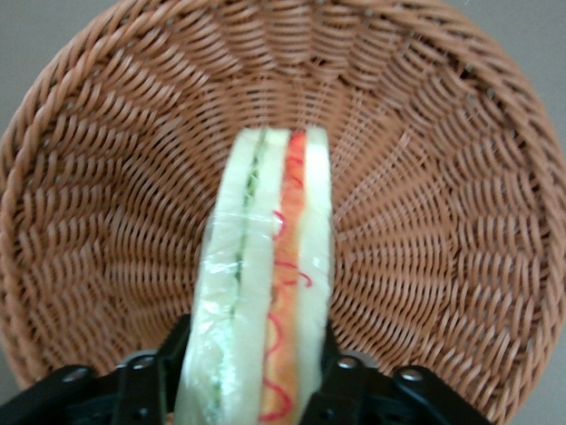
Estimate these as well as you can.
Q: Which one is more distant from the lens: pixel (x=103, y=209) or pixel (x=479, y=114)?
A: pixel (x=103, y=209)
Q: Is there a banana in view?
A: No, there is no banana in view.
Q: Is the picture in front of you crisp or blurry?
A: It is somewhat blurry, with soft edges on the things closest to the camera.
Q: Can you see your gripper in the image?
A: Yes, black parts of my gripper show along the bottom edge.
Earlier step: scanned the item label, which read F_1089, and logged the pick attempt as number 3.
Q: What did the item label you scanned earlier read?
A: The item label read F_1089.
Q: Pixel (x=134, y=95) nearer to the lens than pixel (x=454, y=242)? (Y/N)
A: Y.
